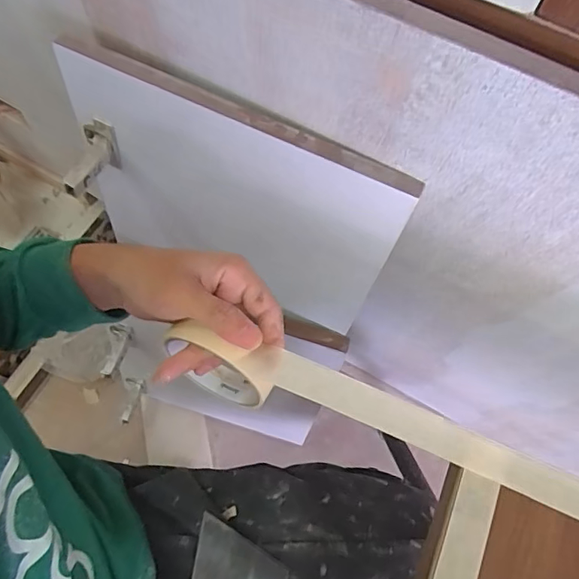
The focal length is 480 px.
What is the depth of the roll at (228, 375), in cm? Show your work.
Opposite edges: (165, 343), (274, 384)
Real span: about 8.6 cm
Apparent span = sqrt((274 - 165)^2 + (384 - 343)^2) = 116 px
Distance = focal length * real span / apparent span = 480 * 8.6 / 116 = 35.6 cm
